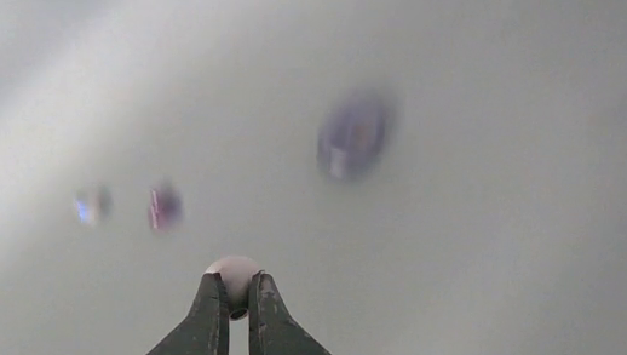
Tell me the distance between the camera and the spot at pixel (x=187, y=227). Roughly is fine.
~43 centimeters
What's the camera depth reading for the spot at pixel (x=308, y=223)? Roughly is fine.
~43 centimeters
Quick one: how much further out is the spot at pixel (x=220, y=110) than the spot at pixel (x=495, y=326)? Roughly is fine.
~9 centimeters
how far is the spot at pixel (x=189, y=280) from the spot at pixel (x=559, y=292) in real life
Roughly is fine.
~28 centimeters
